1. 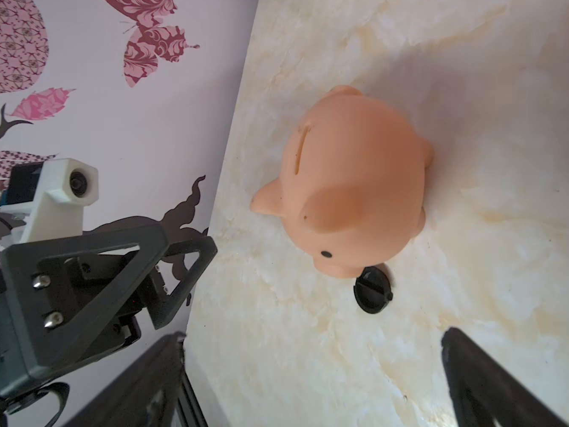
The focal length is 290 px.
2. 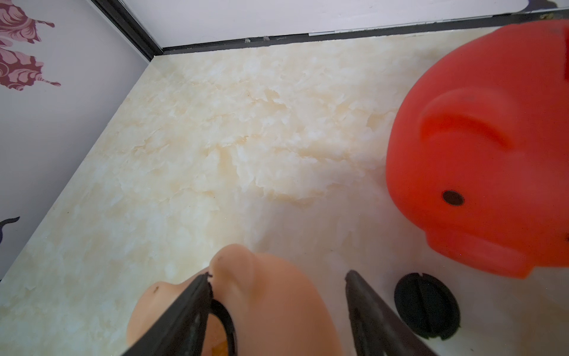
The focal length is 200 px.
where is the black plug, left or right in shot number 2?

right

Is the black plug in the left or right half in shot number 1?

right

